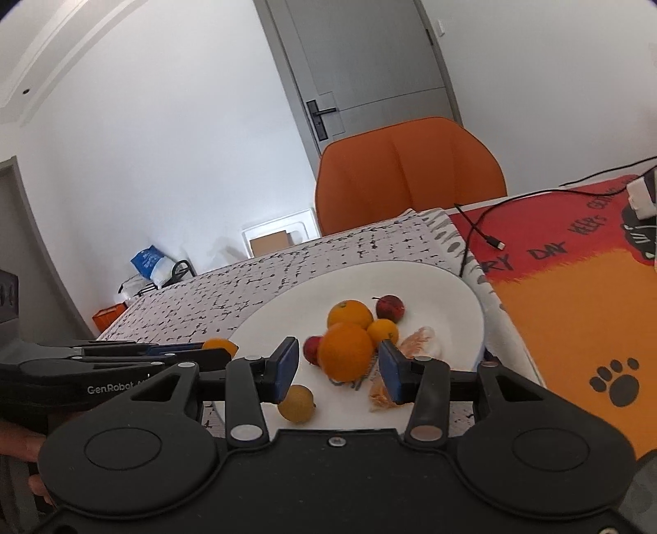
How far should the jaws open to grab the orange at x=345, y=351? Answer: Looks like 3.6 centimeters.
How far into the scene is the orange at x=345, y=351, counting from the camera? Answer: Somewhere near 19.2 centimeters.
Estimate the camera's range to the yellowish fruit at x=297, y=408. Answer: Estimated at 18.2 centimeters.
